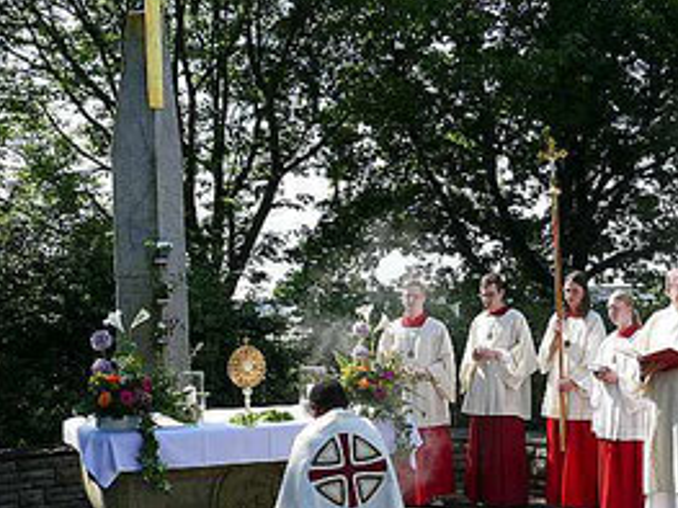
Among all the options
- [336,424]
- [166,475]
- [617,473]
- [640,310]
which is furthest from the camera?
[640,310]

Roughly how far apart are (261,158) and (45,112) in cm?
359

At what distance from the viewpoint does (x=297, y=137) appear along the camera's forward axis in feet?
60.9

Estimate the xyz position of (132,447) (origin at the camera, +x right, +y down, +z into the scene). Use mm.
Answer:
(-1411, 1334, 7395)

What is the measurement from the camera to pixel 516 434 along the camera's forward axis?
10.5 meters

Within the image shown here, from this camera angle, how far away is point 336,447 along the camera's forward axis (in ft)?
20.5

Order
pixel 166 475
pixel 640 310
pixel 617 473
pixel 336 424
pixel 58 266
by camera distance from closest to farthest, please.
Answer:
1. pixel 336 424
2. pixel 166 475
3. pixel 617 473
4. pixel 58 266
5. pixel 640 310

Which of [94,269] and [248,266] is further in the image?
[248,266]

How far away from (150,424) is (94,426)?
0.52m

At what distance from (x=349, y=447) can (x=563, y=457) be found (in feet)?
14.4

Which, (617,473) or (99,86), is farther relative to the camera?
(99,86)

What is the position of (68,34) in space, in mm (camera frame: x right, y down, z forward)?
(-4261, -3444, 17828)

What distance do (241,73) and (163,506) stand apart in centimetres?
1169

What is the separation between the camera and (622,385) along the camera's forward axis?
8976 mm

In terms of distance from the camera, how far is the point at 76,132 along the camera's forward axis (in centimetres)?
1873

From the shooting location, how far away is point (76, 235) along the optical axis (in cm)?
1337

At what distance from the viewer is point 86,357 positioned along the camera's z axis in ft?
41.2

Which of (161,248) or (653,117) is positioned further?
(653,117)

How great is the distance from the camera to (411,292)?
430 inches

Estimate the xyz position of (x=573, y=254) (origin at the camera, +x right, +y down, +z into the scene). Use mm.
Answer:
(4182, -6, 18764)

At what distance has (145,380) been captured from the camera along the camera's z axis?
7.59 meters

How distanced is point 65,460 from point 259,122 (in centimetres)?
885

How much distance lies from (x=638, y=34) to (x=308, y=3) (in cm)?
518
